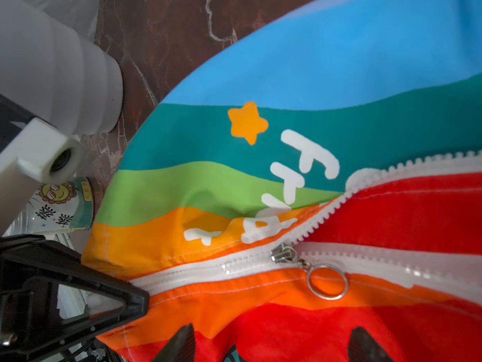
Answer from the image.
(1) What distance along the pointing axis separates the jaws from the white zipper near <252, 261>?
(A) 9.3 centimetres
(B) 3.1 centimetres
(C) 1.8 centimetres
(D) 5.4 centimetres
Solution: (D)
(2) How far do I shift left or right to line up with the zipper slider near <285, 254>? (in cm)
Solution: Right: 1.1 centimetres
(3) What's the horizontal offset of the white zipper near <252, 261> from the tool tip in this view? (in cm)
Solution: Left: 0.8 centimetres
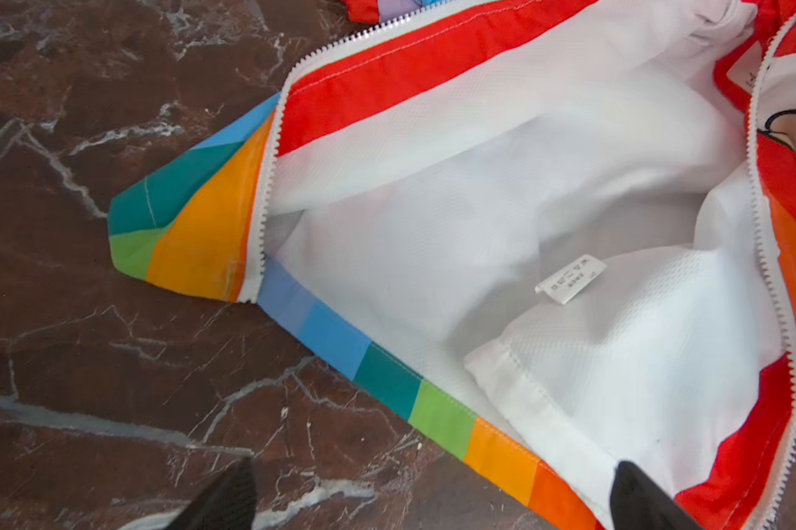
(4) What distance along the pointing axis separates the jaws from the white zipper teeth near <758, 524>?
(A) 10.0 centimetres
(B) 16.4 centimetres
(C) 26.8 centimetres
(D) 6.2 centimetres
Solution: (D)
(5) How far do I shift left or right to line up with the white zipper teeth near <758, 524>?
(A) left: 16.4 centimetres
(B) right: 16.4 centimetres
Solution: (B)
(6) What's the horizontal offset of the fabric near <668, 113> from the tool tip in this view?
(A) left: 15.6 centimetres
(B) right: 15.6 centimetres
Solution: (B)
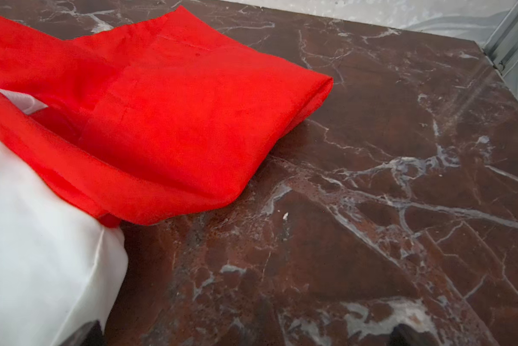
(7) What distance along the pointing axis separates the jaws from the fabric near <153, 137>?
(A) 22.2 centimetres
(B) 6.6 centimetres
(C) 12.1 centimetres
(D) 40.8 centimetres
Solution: (C)
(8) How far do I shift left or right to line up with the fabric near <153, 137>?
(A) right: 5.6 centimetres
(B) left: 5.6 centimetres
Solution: (B)
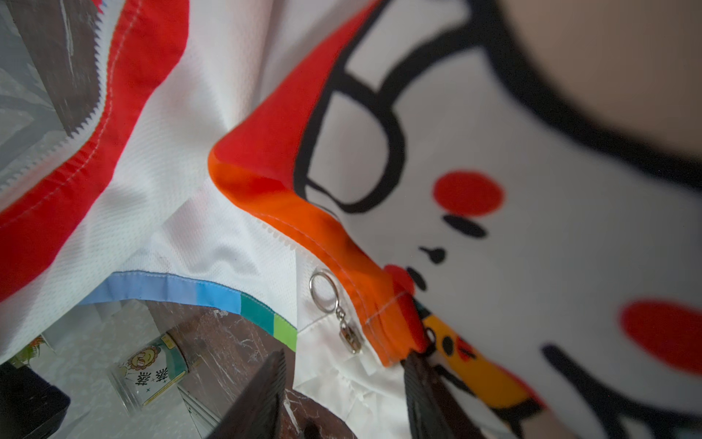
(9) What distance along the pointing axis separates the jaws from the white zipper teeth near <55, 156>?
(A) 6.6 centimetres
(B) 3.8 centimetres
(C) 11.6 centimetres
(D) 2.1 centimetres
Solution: (A)
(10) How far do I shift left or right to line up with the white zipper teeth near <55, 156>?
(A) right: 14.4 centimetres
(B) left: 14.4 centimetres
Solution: (B)
